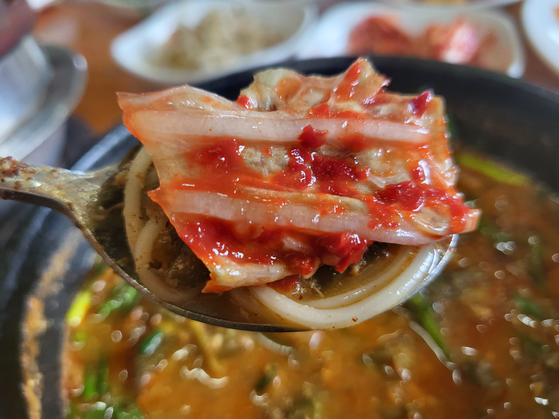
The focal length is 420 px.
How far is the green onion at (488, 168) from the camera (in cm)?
17.9
